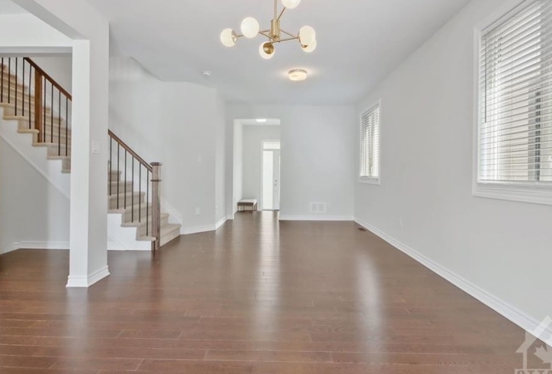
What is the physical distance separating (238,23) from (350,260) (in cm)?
303

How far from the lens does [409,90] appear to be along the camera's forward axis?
4162 millimetres

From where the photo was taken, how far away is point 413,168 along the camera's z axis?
4.06 metres

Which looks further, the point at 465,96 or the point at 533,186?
the point at 465,96

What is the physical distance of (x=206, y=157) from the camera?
5883 millimetres

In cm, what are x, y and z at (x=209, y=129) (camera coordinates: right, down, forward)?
(-127, -109, 589)

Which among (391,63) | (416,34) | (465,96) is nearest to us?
(465,96)

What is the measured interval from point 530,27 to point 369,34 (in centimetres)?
158

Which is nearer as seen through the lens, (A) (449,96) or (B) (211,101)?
(A) (449,96)

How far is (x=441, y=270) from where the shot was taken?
3.33 m

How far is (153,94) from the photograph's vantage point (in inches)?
218

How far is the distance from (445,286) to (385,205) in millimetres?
2286

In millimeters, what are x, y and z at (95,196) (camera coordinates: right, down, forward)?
(-1769, 92, 3028)

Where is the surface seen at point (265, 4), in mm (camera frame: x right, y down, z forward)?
(-98, -1697, 2854)

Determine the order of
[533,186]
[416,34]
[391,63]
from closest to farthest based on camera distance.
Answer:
[533,186] → [416,34] → [391,63]

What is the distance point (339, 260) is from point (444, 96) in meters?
2.20

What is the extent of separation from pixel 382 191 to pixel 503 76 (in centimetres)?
308

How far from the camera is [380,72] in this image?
4796 mm

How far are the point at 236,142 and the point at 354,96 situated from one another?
3292mm

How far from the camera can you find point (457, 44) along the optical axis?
301cm

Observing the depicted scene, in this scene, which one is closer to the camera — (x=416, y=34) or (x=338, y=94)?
(x=416, y=34)

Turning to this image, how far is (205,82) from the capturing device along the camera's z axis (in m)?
5.43

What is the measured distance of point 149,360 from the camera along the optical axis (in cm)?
178
